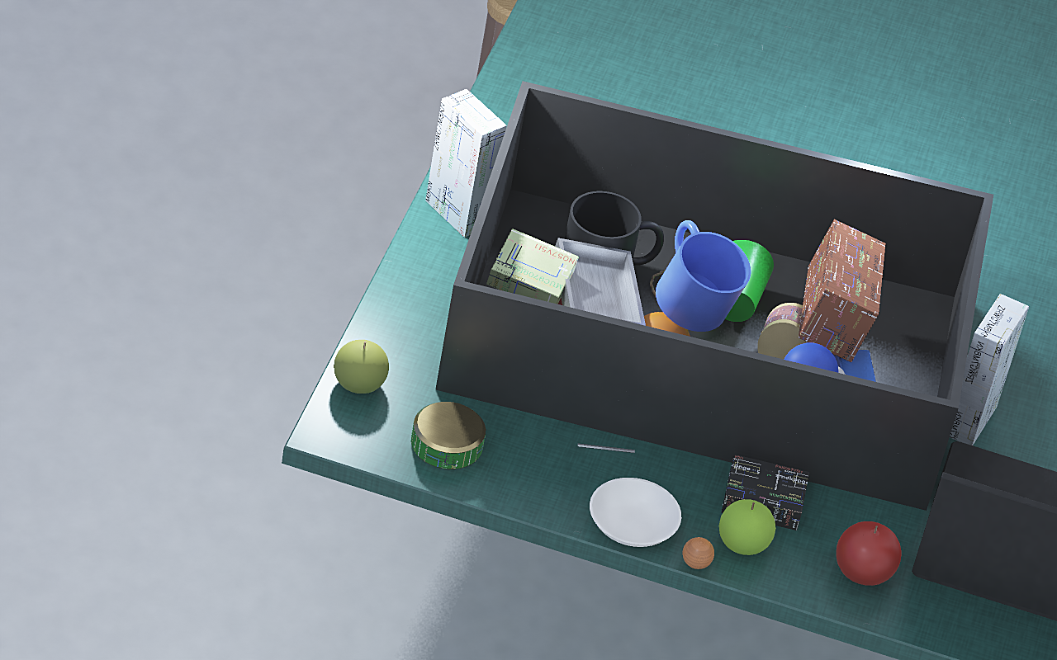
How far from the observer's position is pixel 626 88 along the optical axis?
469.7 centimetres

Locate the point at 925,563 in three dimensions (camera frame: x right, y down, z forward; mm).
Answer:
(457, 270, 4078)

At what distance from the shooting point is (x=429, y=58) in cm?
582.2

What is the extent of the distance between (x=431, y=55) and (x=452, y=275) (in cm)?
150.3

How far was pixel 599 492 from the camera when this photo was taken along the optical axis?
4.10 metres

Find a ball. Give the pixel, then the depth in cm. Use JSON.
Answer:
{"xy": [698, 553], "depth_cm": 404.2}

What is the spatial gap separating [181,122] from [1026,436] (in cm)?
180.2

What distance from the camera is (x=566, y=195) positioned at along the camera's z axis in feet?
14.75

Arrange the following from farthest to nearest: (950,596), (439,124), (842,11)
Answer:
(842,11) > (439,124) > (950,596)

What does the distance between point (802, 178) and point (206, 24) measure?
5.508 feet

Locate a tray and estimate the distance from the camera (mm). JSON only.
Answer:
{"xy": [602, 282], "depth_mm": 4282}

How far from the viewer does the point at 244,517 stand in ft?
16.41

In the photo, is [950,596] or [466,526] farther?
[466,526]

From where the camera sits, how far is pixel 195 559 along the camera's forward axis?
4929 mm

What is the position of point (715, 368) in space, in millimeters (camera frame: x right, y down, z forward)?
(217, 45, 4111)

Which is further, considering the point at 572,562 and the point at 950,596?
the point at 572,562

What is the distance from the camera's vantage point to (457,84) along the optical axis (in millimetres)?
5782

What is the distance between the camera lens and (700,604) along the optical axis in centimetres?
500.4

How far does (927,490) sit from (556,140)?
668 millimetres
